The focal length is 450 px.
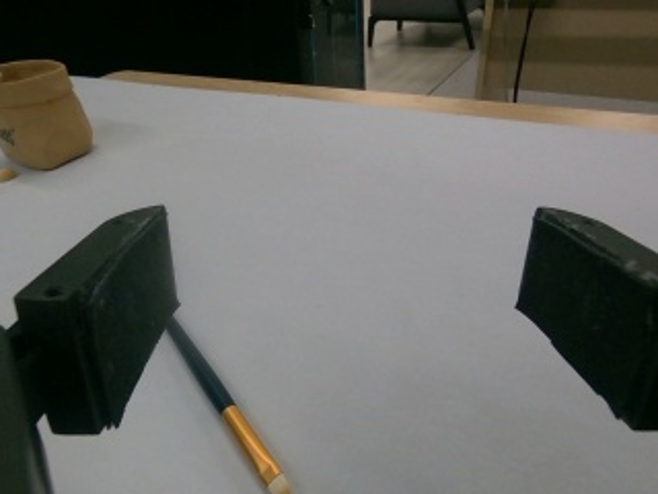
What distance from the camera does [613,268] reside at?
0.250ft

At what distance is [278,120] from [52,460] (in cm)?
34.9

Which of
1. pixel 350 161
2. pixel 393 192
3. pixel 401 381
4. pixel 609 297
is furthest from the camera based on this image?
pixel 350 161

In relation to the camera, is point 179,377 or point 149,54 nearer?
point 179,377

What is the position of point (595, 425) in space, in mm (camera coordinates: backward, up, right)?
(-165, -66, 98)

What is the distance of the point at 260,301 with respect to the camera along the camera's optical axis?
23.6cm

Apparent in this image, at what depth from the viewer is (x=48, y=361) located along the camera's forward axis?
6.7 centimetres

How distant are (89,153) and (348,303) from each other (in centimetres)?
32.1

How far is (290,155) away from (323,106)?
11.6 cm

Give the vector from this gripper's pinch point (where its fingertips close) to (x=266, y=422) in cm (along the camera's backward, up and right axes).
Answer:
(-6.5, -6.4, -3.3)

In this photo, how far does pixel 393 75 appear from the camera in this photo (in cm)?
281.2

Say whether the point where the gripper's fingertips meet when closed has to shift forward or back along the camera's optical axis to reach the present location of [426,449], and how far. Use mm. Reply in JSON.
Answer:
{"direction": "forward", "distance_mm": 51}

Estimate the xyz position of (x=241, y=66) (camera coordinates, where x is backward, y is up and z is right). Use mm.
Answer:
(-1544, 625, -303)

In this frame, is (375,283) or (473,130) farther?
(473,130)

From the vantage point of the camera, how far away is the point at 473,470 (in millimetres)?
156

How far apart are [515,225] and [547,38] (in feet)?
4.480

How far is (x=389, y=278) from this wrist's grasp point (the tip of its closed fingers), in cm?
13.3

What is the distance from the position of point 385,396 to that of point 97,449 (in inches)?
4.57

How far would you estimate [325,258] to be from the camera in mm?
261

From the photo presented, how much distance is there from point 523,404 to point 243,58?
157.8cm

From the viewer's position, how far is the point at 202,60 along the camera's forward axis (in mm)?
1500

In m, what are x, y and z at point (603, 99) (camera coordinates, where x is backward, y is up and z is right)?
(-1.379, 0.455, 0.848)

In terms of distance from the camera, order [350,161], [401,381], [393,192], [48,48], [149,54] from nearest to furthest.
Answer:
[401,381]
[393,192]
[350,161]
[48,48]
[149,54]

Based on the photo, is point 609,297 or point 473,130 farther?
point 473,130

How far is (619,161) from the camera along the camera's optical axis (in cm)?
32.3

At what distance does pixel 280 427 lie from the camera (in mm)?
176

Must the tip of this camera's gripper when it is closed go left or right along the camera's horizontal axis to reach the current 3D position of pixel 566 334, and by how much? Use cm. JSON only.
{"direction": "right", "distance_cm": 4.1}
